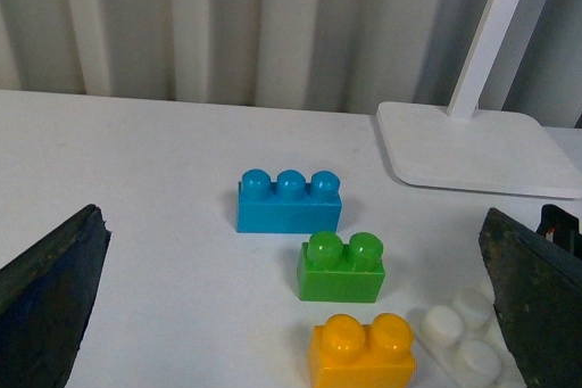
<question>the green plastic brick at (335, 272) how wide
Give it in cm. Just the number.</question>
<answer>6.8</answer>
